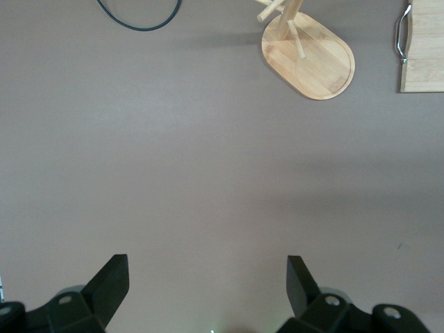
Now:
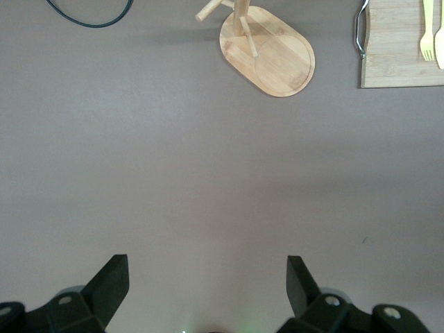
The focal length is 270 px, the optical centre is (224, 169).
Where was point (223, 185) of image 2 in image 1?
[258, 185]
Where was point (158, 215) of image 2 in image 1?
[193, 212]
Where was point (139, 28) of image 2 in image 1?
[184, 32]
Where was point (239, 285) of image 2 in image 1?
[270, 287]
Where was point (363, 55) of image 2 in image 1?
[403, 60]
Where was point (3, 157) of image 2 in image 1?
[50, 152]
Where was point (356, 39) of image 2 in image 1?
[397, 44]
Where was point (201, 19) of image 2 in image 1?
[261, 19]
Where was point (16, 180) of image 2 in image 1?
[60, 173]
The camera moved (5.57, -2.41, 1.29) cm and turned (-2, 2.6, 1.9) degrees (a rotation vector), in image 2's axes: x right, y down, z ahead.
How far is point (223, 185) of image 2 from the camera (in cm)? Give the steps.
In image 1: (258, 185)
Lens distortion: small
Without the rotation = (258, 185) rotated by (2, -2.6, -1.9) degrees = (246, 175)
Parallax in x = 246 − 223 = 23 px
Pixels from centre = 246 − 224 = 22 px
Depth = (focal length × move right − pixels from centre × move ahead) ÷ parallax = (270 × 5.57 − 22 × 1.29) ÷ 23 = (1503.9 − 28.38) ÷ 23 = 1475.52 ÷ 23 = 64.2 cm
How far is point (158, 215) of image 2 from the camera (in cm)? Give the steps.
In image 1: (193, 212)
Lens distortion: small
Without the rotation = (193, 212) rotated by (2, -2.6, -1.9) degrees = (182, 204)
Parallax in x = 182 − 158 = 24 px
Pixels from centre = 182 − 224 = -42 px
Depth = (focal length × move right − pixels from centre × move ahead) ÷ parallax = (270 × 5.57 − (-42) × 1.29) ÷ 24 = (1503.9 − (-54.18)) ÷ 24 = 1558.08 ÷ 24 = 64.9 cm
